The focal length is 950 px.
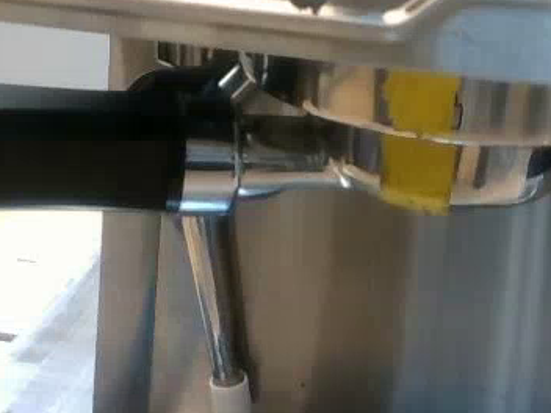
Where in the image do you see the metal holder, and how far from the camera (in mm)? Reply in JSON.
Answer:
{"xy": [443, 163], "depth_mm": 204}

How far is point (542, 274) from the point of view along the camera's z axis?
276mm

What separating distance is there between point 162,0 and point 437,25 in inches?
1.70

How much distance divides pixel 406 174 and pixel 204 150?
0.047 metres

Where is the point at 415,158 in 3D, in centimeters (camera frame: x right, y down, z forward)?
(3.0, -1.0, 20.6)

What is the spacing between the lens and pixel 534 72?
0.147m

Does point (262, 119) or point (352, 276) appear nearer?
point (262, 119)

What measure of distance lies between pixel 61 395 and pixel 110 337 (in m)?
0.055

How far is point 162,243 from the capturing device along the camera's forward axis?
0.305 m

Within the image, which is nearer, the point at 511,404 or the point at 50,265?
the point at 511,404

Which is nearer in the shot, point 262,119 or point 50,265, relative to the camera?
point 262,119

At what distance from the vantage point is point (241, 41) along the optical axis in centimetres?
15.5

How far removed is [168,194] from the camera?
0.724ft

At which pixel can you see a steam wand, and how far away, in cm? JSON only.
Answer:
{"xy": [216, 319], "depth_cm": 29.7}

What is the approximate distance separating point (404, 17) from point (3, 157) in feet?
0.322

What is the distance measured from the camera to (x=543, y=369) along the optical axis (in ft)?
0.942

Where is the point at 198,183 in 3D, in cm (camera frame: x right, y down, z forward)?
(-1.8, -0.5, 22.1)

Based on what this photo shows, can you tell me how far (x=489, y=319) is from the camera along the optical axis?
28.5 centimetres

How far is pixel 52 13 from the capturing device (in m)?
0.159
